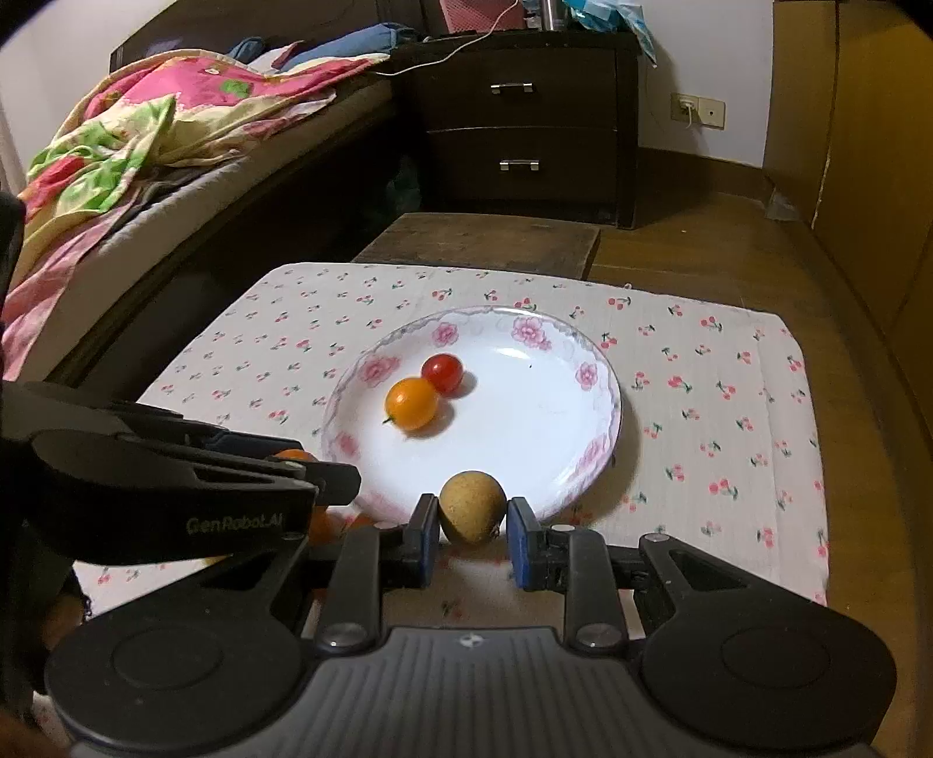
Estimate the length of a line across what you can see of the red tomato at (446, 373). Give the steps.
Real span ~ 2.7 cm
Edges: (429, 358), (459, 385)
Span in pixels = sqrt((459 - 429)**2 + (385 - 358)**2) = 40 px
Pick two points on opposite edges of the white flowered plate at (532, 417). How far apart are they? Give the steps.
Real span ~ 18.4 cm
Edges: (324, 418), (621, 408)
Span in pixels = sqrt((621 - 324)**2 + (418 - 408)**2) = 297 px
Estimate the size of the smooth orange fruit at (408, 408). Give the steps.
Real span ~ 3.5 cm
Edges: (399, 427), (424, 378)
Span in pixels = sqrt((424 - 399)**2 + (427 - 378)**2) = 55 px
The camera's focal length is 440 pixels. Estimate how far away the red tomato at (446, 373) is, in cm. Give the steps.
Distance = focal length * real span / span in pixels = 440 * 2.7 / 40 = 29.7 cm
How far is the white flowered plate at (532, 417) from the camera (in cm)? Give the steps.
Distance = focal length * real span / span in pixels = 440 * 18.4 / 297 = 27.3 cm
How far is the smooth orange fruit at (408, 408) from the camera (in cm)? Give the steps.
Distance = focal length * real span / span in pixels = 440 * 3.5 / 55 = 28.0 cm
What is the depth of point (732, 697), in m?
0.039
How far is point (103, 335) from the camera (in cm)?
35.0
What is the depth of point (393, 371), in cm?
31.5
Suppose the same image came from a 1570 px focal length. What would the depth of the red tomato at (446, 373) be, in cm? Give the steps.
Distance = focal length * real span / span in pixels = 1570 * 2.7 / 40 = 106.0 cm
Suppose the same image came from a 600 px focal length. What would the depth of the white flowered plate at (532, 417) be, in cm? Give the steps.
Distance = focal length * real span / span in pixels = 600 * 18.4 / 297 = 37.2 cm
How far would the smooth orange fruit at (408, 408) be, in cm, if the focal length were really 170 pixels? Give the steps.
Distance = focal length * real span / span in pixels = 170 * 3.5 / 55 = 10.8 cm
